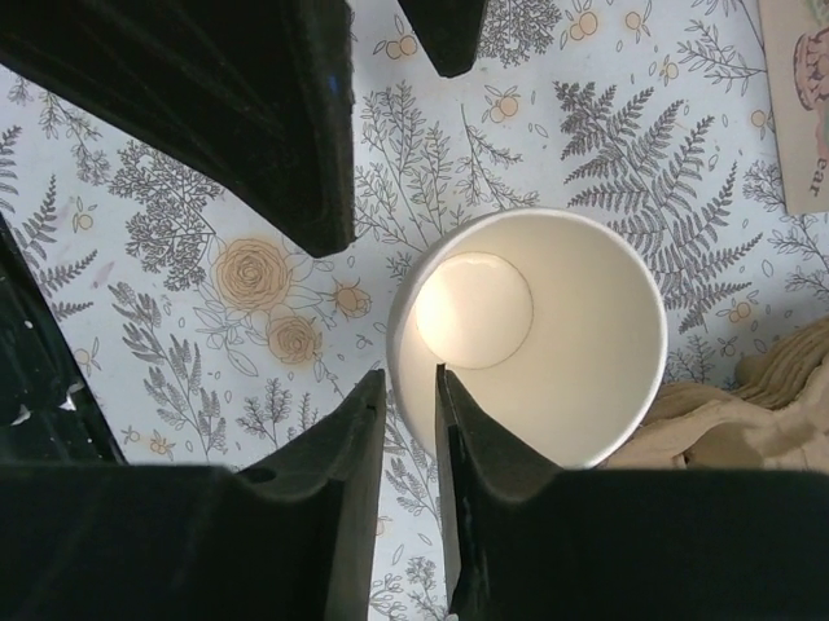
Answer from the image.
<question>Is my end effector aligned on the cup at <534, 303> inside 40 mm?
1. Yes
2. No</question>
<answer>2</answer>
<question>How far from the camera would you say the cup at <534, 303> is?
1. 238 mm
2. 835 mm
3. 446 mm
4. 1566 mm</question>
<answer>1</answer>
